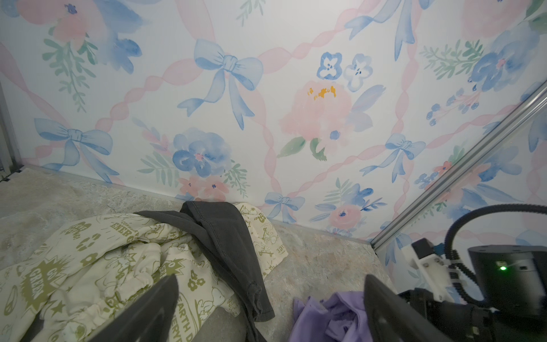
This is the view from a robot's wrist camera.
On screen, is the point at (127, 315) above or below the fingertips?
Below.
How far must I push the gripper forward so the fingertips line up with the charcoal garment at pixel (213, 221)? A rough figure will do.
0.27 m.
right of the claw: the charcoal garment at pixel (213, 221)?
No.
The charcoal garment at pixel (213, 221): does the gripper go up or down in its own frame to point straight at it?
Down.
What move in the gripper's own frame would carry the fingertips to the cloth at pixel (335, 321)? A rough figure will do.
Right by 0.14 m, down by 0.34 m, forward by 0.16 m.
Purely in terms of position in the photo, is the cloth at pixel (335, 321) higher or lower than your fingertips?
Lower.
